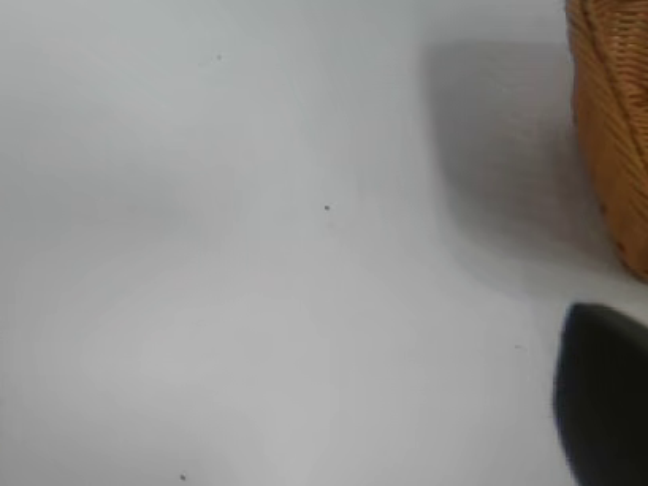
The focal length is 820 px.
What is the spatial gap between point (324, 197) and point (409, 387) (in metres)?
0.12

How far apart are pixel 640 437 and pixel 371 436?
28.8 centimetres

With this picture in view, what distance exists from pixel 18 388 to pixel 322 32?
12.33 inches

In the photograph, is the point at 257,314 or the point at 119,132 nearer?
the point at 257,314

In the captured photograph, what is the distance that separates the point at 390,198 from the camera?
0.48m

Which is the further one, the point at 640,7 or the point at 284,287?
the point at 640,7

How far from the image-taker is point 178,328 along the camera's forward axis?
40.8cm

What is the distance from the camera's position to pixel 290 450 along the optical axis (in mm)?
376

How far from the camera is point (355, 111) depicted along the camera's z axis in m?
0.52

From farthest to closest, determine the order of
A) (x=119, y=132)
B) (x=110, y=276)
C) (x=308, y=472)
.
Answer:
1. (x=119, y=132)
2. (x=110, y=276)
3. (x=308, y=472)

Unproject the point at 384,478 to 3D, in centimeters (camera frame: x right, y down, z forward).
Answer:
(2.6, 10.5, 37.4)

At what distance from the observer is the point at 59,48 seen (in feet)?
1.71

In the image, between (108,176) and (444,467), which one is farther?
(108,176)

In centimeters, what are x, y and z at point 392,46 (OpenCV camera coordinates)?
(4.7, -13.5, 55.9)

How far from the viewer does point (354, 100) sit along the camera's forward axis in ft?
1.72

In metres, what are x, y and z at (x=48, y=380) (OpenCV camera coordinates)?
(-0.129, 0.064, 0.383)

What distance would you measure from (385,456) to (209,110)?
0.24m

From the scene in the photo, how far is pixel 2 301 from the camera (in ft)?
1.33

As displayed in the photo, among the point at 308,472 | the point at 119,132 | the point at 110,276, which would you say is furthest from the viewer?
the point at 119,132

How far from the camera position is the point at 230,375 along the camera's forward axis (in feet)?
1.30

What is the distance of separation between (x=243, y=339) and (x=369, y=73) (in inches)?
8.63

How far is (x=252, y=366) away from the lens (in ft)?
1.31

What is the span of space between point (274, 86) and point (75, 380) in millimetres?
233
